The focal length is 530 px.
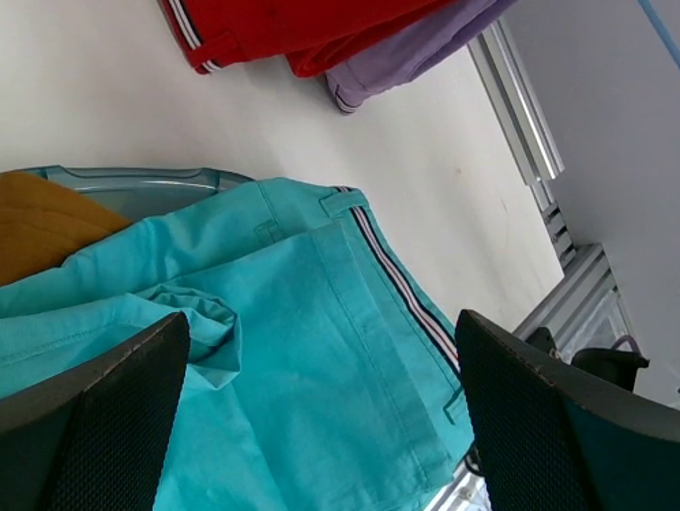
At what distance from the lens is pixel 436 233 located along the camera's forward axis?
587 millimetres

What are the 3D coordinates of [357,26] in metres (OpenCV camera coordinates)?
(0.010, -0.136, 0.317)

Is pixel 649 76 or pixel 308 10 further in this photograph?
pixel 649 76

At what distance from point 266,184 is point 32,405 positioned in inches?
10.50

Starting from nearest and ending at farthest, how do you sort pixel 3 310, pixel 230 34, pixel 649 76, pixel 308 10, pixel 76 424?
pixel 76 424
pixel 3 310
pixel 308 10
pixel 230 34
pixel 649 76

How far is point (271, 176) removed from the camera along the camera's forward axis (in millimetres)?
463

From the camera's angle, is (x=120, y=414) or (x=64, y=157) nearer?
(x=120, y=414)

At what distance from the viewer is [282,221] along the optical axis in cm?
33.6

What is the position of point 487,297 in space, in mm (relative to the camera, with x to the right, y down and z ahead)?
(172, 50, 628)

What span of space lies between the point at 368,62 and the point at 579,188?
0.482 m

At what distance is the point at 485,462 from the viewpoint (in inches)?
4.86

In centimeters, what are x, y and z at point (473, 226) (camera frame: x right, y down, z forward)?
(15.6, -3.4, 62.8)

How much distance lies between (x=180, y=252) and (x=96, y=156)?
0.112 m

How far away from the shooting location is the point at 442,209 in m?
0.597

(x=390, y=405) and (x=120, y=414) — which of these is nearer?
(x=120, y=414)

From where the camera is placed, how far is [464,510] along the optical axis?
0.547 m

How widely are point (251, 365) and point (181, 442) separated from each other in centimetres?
6.0

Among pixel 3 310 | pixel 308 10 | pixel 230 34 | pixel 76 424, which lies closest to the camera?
pixel 76 424

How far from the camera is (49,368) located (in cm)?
18.3

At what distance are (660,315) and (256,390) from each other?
700 mm

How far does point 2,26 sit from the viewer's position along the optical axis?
1.131 feet

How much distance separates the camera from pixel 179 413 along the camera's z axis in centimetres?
30.2

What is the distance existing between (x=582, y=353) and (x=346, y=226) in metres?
0.335
